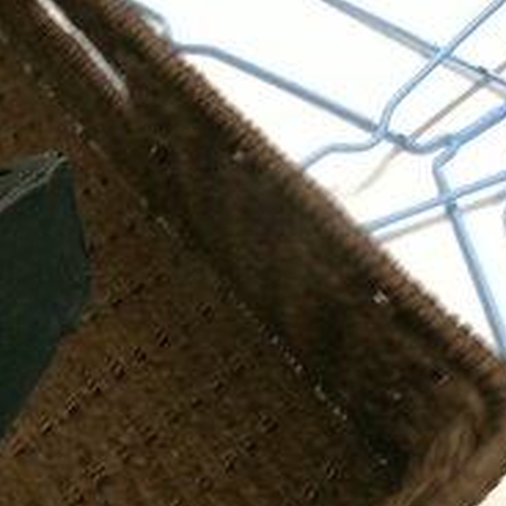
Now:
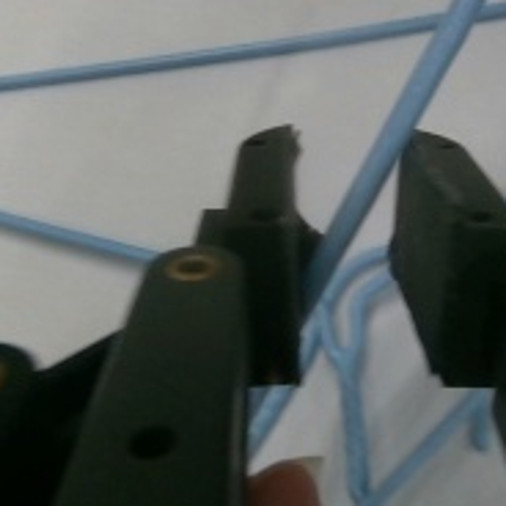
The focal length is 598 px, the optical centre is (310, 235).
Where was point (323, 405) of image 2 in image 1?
out of view
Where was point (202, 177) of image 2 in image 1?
[463, 25]
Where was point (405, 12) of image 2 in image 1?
out of view
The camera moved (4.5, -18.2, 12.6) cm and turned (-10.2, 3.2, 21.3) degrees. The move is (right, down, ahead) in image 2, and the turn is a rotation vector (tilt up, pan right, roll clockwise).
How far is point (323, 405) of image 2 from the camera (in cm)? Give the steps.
Match in image 1: out of view, so can't triangulate
Depth by eye ≈ 16.6 cm
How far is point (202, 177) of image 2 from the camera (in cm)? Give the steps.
Match in image 1: (463, 25)
Lens distortion: small
With the camera's turn undone = (463, 25) rotated by (10.2, -3.2, -21.3) degrees = (327, -139)
Shift in y = -139 − 177 = -316 px
Pixels from centre = -139 − 235 = -374 px
Depth = (focal length × move down − pixels from centre × move ahead) / shift = (598 × (-18.2) − (-374) × 12.6) / (-316) = (-10883.6 − (-4712.4)) / (-316) = -6171.2 / (-316) = 19.5 cm
